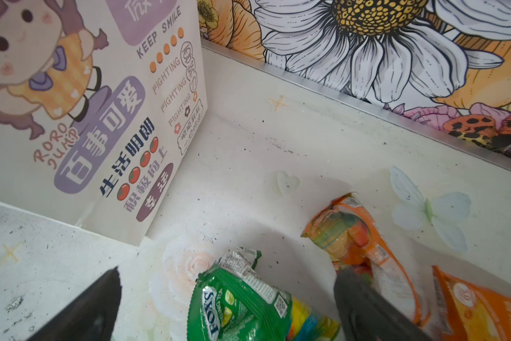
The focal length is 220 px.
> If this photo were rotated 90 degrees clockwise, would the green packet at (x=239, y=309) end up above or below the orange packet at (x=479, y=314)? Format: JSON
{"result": "above"}
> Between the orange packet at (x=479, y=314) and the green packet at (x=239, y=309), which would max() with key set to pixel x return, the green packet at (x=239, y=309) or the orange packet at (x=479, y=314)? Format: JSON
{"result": "the orange packet"}
